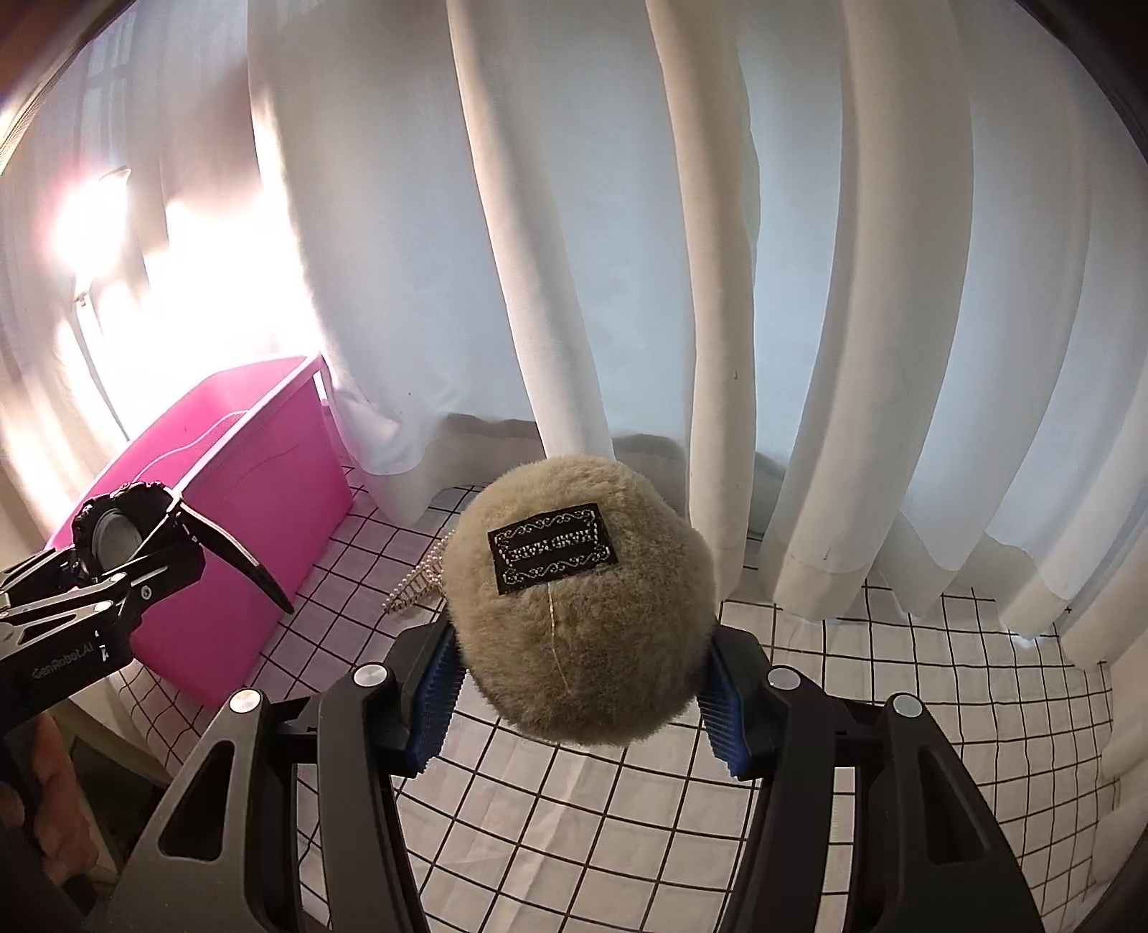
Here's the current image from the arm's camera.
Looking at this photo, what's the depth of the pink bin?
29.2 cm

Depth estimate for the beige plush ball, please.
8.1 cm

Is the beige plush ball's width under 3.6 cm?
no

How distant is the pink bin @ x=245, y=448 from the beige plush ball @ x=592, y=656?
35.6 cm

